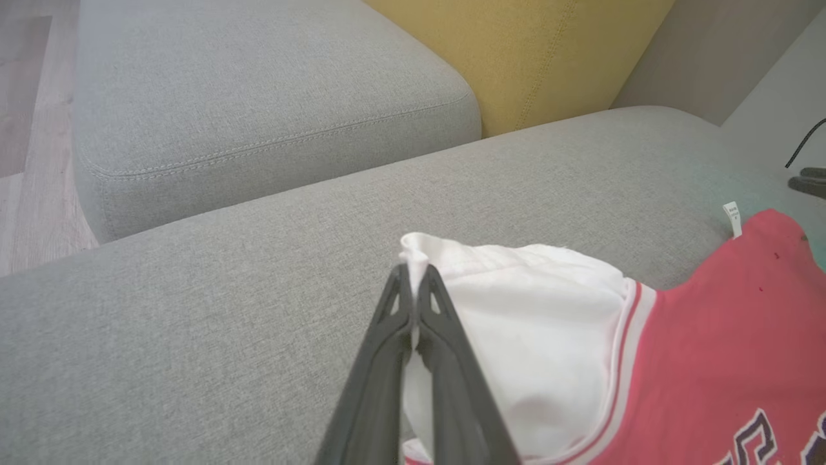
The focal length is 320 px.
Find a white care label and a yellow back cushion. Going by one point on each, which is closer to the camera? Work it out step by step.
White care label: at (730, 207), depth ≈ 28.0 cm
Yellow back cushion: at (543, 53), depth ≈ 46.5 cm
Compare the depths: 28.0 < 46.5
Closer to the camera: white care label
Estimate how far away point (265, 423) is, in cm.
15.0
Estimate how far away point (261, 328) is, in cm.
18.1
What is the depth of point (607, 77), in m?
0.555
